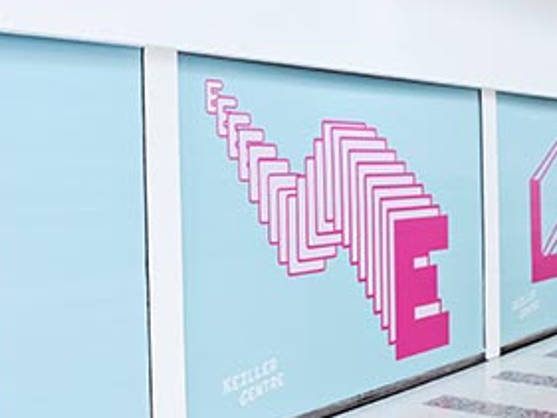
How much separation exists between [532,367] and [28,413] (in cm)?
414

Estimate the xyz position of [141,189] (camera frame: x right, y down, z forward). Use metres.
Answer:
(-0.65, -0.09, 4.16)

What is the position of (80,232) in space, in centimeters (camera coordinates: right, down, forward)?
(-88, 11, 387)

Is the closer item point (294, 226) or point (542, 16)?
point (294, 226)

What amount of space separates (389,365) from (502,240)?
1.86 metres

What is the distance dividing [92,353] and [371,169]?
2520 millimetres

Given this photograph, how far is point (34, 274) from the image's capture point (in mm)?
3687

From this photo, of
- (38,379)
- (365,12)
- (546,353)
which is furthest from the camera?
(546,353)

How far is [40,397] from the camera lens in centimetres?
371

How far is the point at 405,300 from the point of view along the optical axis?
6.09 meters

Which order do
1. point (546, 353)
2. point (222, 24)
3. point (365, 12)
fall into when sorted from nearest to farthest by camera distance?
1. point (222, 24)
2. point (365, 12)
3. point (546, 353)

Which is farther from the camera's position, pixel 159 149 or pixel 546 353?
pixel 546 353

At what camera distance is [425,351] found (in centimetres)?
629

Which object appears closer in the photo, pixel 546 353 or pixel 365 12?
pixel 365 12

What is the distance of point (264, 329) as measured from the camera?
4.92m

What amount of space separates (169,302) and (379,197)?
6.71ft

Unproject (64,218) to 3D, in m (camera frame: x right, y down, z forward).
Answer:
(-0.94, 0.04, 3.81)

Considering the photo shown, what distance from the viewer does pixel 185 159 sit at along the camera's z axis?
4.42 meters

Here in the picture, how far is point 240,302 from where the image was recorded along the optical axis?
15.6ft

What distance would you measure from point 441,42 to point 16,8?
358cm

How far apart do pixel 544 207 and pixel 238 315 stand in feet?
13.3

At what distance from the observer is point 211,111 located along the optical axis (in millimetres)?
4572

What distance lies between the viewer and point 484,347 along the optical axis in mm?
6964
